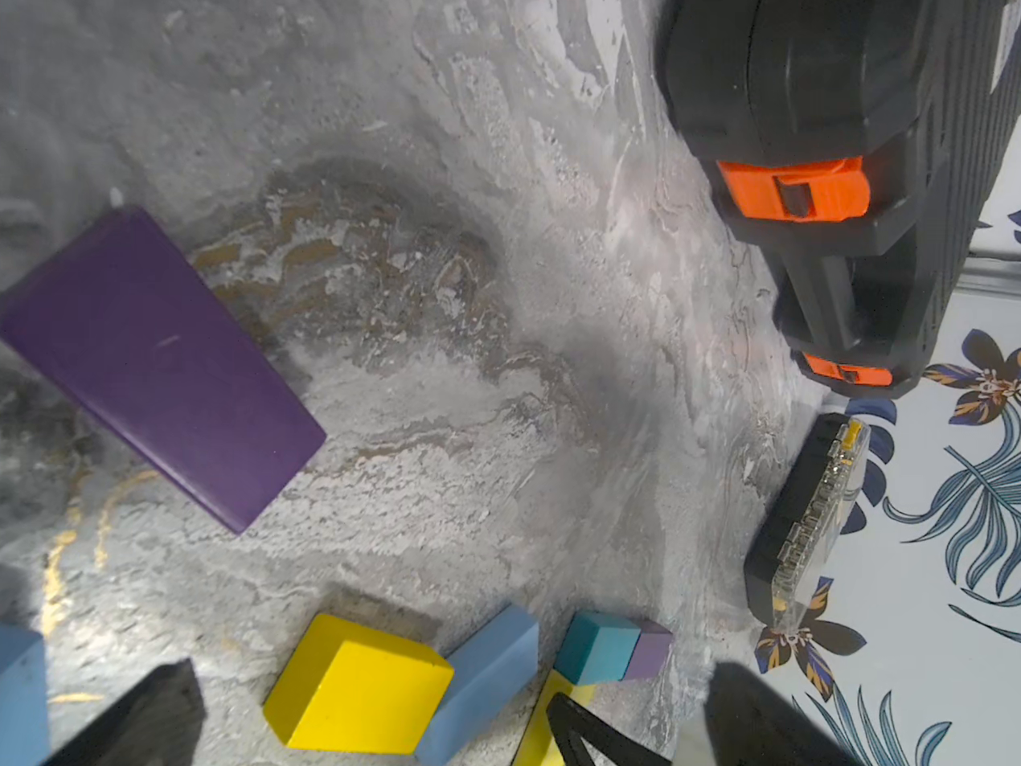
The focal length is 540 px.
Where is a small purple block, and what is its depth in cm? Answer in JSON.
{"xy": [649, 656], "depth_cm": 33.4}
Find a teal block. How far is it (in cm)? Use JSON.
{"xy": [600, 636], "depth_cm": 27.4}
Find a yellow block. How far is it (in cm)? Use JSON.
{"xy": [359, 690], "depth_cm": 15.8}
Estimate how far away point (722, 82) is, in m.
0.182
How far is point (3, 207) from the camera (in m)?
0.090
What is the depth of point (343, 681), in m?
0.153
